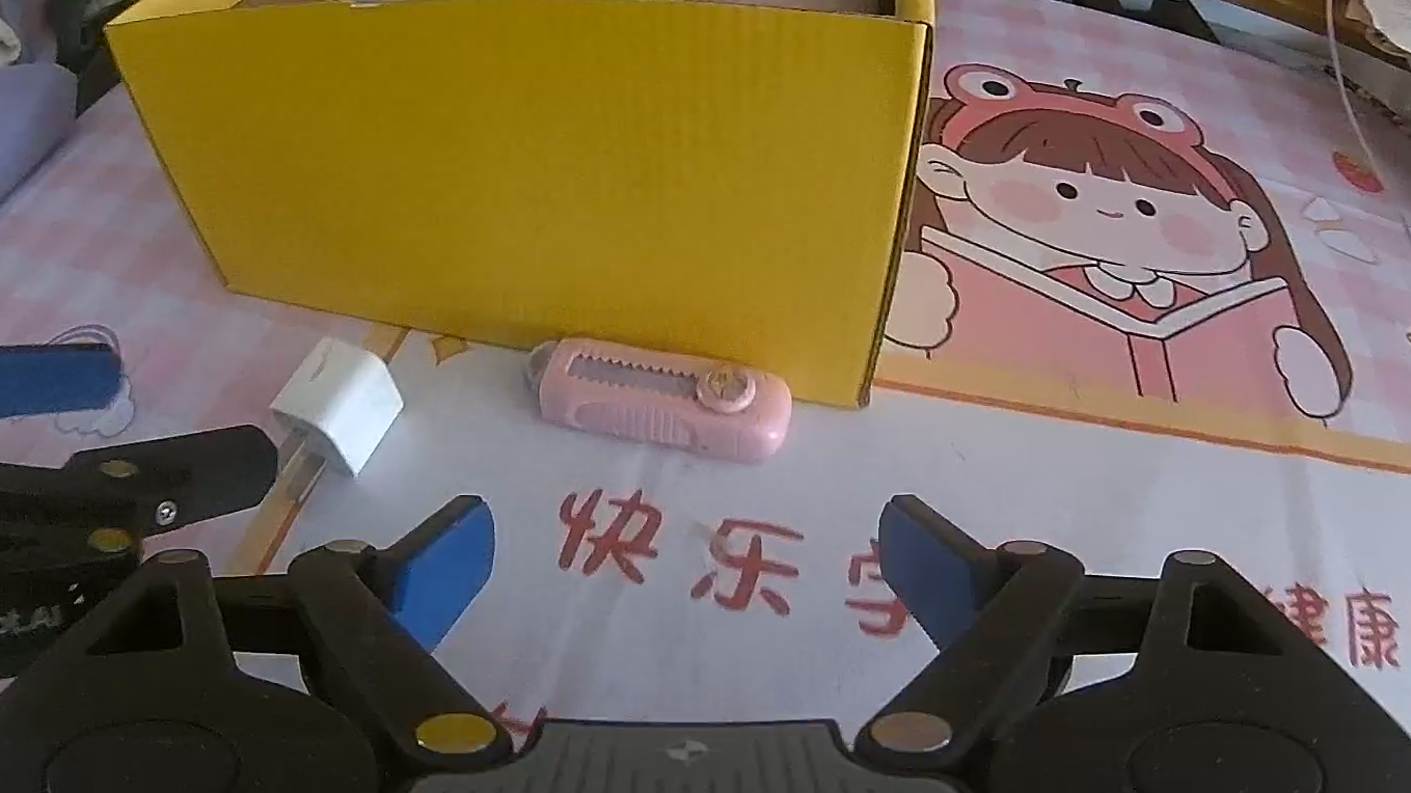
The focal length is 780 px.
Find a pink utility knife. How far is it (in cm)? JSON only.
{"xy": [668, 406], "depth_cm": 20.6}
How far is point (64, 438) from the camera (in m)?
0.219
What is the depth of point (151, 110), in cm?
20.1
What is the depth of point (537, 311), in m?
0.222
